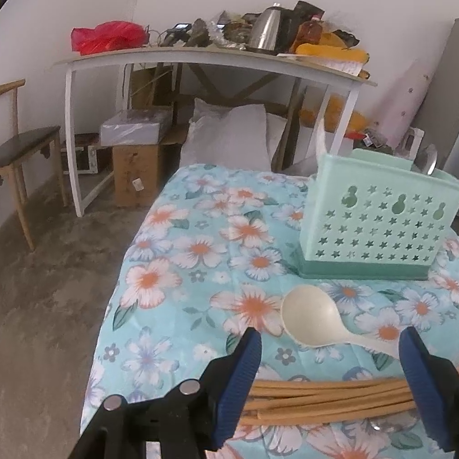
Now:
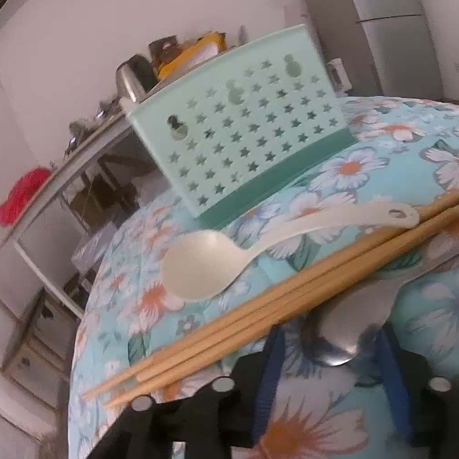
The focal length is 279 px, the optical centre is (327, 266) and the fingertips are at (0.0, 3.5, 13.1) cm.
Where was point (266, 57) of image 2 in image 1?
[432, 195]
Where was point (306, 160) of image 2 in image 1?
[392, 271]
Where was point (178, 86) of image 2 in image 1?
[372, 168]
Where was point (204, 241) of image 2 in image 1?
[326, 306]
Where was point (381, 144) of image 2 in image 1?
[442, 297]
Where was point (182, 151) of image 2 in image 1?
[338, 214]
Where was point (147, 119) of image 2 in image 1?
[337, 173]
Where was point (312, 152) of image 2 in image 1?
[400, 269]
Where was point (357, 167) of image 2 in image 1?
[425, 310]
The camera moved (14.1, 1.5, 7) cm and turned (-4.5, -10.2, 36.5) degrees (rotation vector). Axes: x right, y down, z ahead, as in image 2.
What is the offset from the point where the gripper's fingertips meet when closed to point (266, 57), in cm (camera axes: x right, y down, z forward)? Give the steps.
Same point in image 1: (432, 195)
Lens distortion: too large to triangulate
Depth: about 19.1 cm
Right of the camera: about -5.4 cm
Down from the camera: about -18.5 cm
Offset = (right, down, depth) - fingertips = (-5.4, -18.5, 19.1) - (0.0, 3.5, 13.1) = (-5.4, -22.0, 6.0) cm
Would the fingertips close on that exact spot? no
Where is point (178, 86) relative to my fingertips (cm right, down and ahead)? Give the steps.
Same point in image 1: (372, 168)
Lens distortion: too large to triangulate
Depth: about 17.0 cm
Right of the camera: about -12.4 cm
Down from the camera: about -15.0 cm
Offset = (right, down, depth) - fingertips = (-12.4, -15.0, 17.0) - (0.0, 3.5, 13.1) = (-12.4, -18.5, 3.9) cm
Would the fingertips close on that exact spot? no
